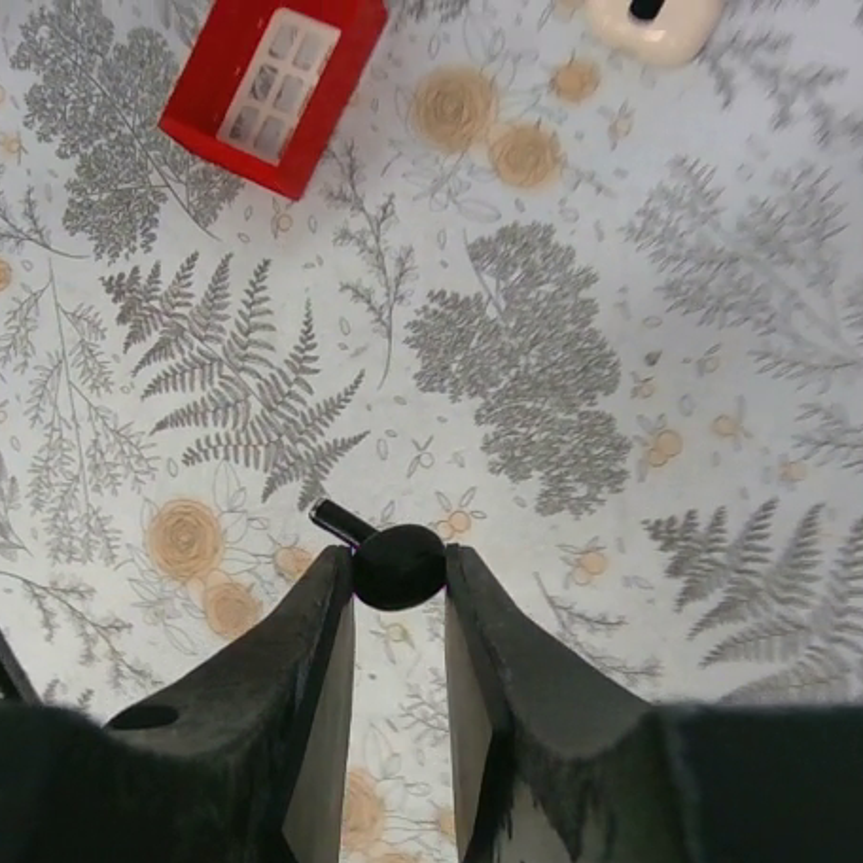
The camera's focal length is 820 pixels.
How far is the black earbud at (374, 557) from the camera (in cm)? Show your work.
Actual size ≈ 1.4 cm
Edges: (362, 601), (382, 530)
Size in the image = √((382 − 362)² + (601 − 530)²) = 74 px
Distance from the camera = focal length × actual size / size in the image = 820 × 1.4 / 74 = 15.5 cm
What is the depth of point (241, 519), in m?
0.39
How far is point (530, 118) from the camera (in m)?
0.36
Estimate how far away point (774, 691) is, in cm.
33.9
